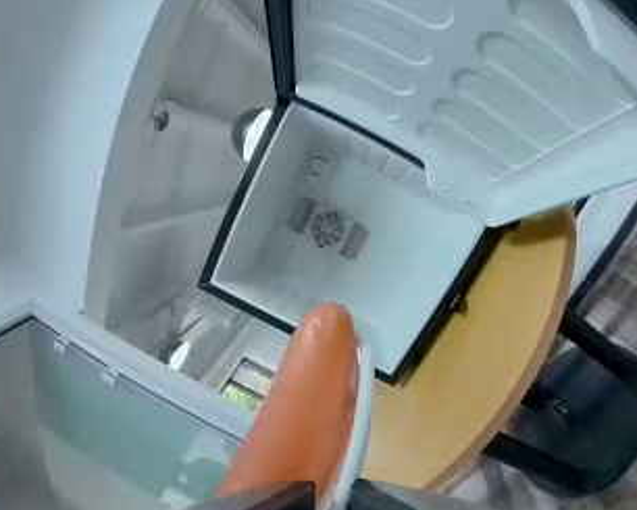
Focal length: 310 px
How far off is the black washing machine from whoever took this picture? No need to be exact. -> no black washing machine visible
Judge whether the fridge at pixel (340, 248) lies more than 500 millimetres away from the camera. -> yes
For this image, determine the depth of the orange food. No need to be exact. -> 114 millimetres
